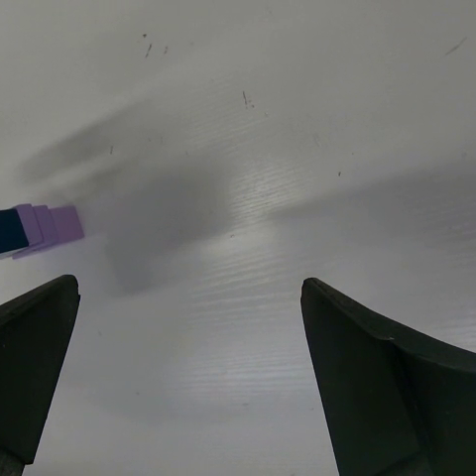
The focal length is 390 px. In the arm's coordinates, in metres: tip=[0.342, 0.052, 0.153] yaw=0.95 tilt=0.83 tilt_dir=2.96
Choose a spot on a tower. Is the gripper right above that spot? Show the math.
Tower: pixel (6, 236)
Where the gripper would land: (278, 238)
Gap right in the image: about -0.173 m
Gap up in the image: about 0.001 m
Image right, in the arm's axes = (cos(yaw), sin(yaw)) = (cos(0.95), sin(0.95)) = (0.582, 0.813)
Image up, in the arm's axes = (-sin(yaw), cos(yaw)) = (-0.813, 0.582)
Move = gap right * image right + gap up * image up = -0.173 * (0.582, 0.813) + 0.001 * (-0.813, 0.582) = (-0.101, -0.140) m
Target = tip + move = (0.342, 0.052) + (-0.101, -0.140) = (0.241, -0.088) m
Distance to move = sqrt((-0.101)^2 + (-0.140)^2) = 0.173 m
Lined up (within 0.02 m)? 0.173 >= 0.02, so no
